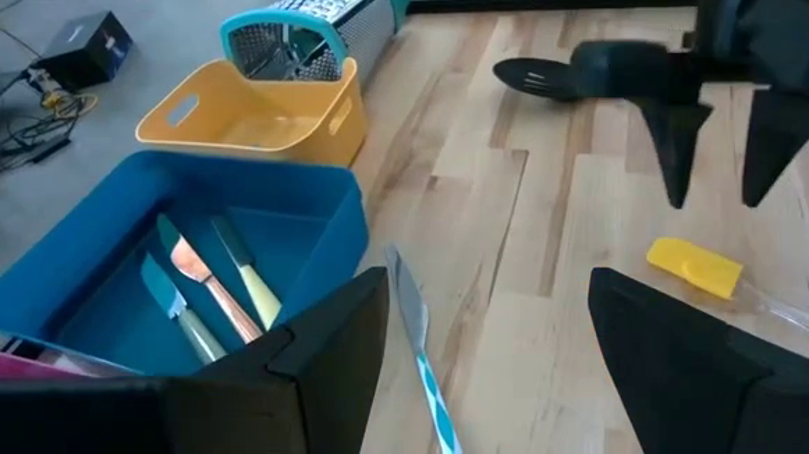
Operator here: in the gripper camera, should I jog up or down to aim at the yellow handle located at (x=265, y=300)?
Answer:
Down.
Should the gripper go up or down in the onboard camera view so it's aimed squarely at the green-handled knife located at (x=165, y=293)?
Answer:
Down.
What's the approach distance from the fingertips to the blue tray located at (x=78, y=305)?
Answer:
About 24.3 centimetres.
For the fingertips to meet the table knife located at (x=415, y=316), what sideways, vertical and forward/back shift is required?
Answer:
Left: 3.6 centimetres, down: 13.7 centimetres, forward: 19.3 centimetres.
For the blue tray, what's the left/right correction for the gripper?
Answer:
Left: 33.8 centimetres.
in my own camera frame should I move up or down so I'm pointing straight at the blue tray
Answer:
Down.
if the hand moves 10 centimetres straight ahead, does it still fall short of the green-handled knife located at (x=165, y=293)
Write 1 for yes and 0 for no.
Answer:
1
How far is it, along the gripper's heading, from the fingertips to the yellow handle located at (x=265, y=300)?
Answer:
About 21.1 centimetres.
